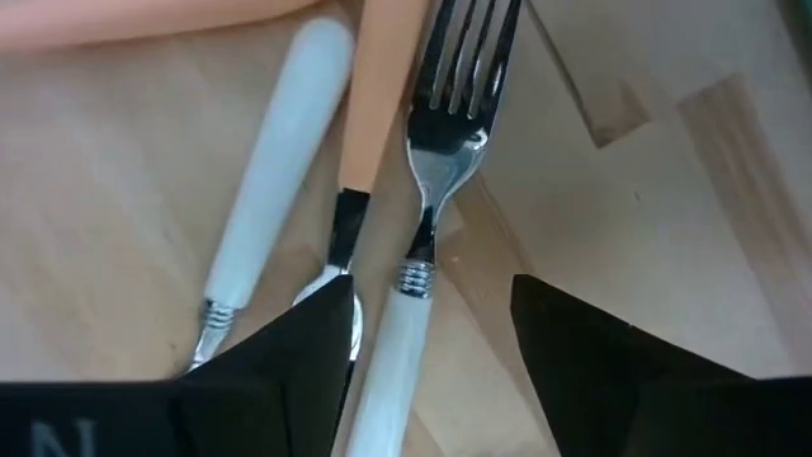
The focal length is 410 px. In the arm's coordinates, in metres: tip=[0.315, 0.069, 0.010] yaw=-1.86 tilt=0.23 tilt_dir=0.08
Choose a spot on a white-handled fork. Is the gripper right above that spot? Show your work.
White-handled fork: pixel (425, 179)
Going straight down, the gripper lands at: (443, 278)
Offset right in the image ≈ -0.006 m
Offset up in the image ≈ 0.030 m
Image right, in the arm's axes = (cos(yaw), sin(yaw)) = (cos(-1.86), sin(-1.86)) = (-0.285, -0.958)
Image up, in the arm's axes = (-sin(yaw), cos(yaw)) = (0.958, -0.285)
Move = offset right × image right + offset up × image up = -0.006 × (-0.285, -0.958) + 0.030 × (0.958, -0.285) = (0.030, -0.003) m
Goal = tip + move = (0.315, 0.069) + (0.030, -0.003) = (0.345, 0.066) m
Distance to move = √(0.030² + (-0.003)²) = 0.030 m
Lined up (within 0.02 m)? 0.030 ≥ 0.02, so no
